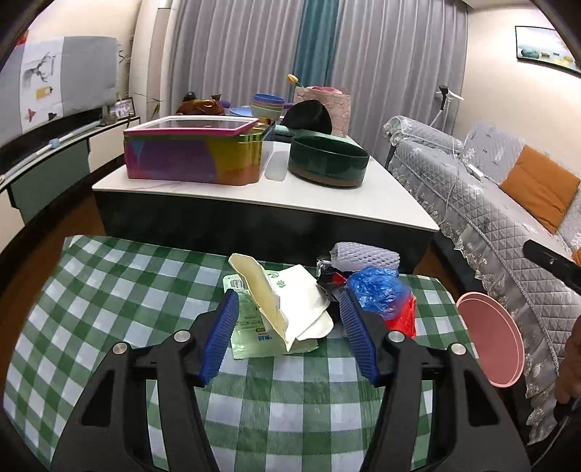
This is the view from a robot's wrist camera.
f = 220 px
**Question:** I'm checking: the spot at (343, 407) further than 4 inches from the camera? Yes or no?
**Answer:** Yes

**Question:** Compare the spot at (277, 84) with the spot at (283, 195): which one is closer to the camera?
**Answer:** The spot at (283, 195)

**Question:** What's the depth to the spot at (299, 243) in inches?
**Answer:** 12.5 inches

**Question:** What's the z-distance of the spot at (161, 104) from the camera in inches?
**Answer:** 53.3 inches

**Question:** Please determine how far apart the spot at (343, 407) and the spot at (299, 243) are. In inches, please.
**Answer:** 8.8 inches

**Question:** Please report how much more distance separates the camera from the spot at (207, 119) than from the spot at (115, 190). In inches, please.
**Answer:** 3.6 inches

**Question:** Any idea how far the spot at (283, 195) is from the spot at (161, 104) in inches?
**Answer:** 70.7 inches

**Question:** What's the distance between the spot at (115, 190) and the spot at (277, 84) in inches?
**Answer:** 74.4 inches

